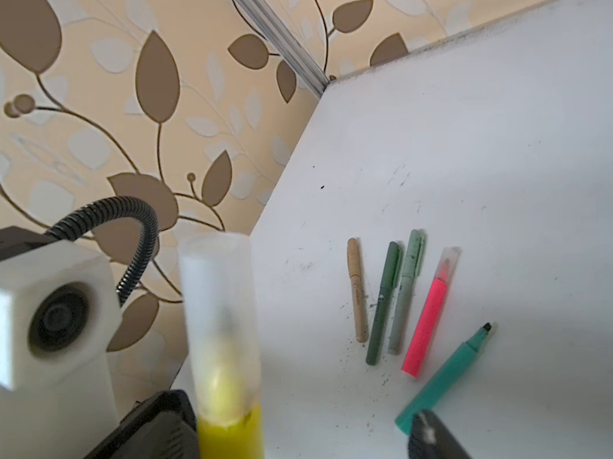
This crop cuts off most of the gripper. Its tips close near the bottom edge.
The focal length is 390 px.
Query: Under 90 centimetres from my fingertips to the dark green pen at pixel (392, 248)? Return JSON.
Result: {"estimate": true}
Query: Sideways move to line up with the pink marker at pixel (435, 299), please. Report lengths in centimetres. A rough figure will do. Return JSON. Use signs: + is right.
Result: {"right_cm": 14}
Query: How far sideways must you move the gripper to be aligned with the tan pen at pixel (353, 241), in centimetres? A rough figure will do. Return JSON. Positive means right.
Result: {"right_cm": 8}
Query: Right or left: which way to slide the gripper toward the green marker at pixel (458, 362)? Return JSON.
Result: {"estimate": "right"}
